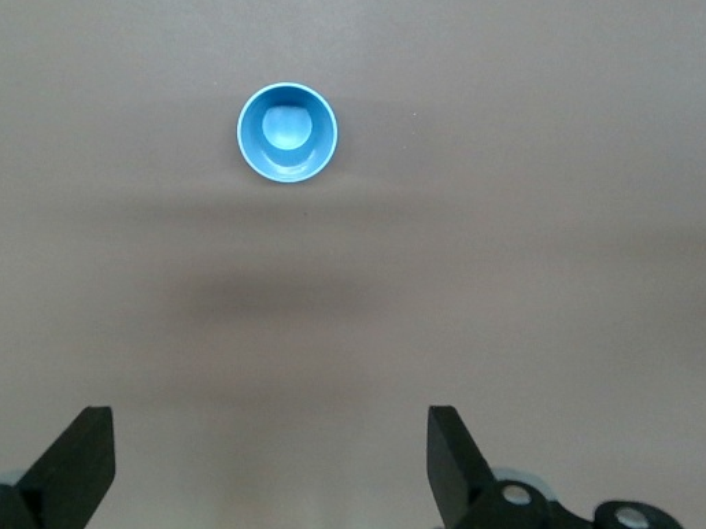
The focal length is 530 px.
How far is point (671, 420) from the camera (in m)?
0.60
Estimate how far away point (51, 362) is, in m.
0.56
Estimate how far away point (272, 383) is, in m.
0.57
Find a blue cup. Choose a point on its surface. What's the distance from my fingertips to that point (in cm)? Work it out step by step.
Where the fingertips would meet: at (272, 417), depth ≈ 16.4 cm
Blue cup: at (288, 128), depth ≈ 51.0 cm
Forward = object depth - fingertip depth = 51.0 - 16.4 = 34.6 cm
Right of the fingertips ≈ -0.6 cm
Down from the fingertips ≈ -14.7 cm
Straight-line distance = √(forward² + right² + down²) = √(34.6² + (-0.6)² + (-14.7)²) = 37.6 cm
